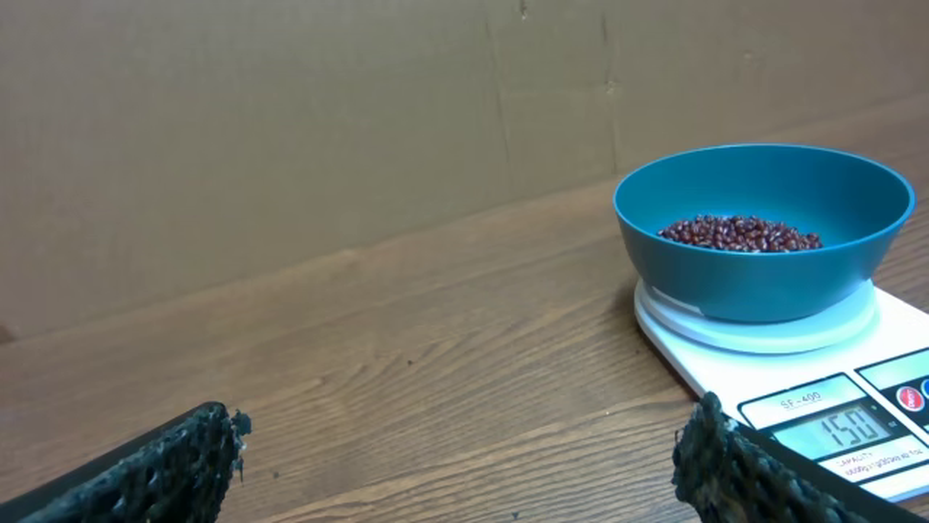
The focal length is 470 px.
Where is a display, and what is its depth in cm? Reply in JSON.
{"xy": [831, 433], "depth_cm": 24.0}
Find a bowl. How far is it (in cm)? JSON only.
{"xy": [820, 189], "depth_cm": 33.5}
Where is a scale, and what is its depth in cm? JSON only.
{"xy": [817, 378], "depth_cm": 26.6}
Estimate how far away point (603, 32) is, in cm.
56.9
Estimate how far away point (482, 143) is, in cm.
59.8
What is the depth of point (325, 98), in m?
0.539
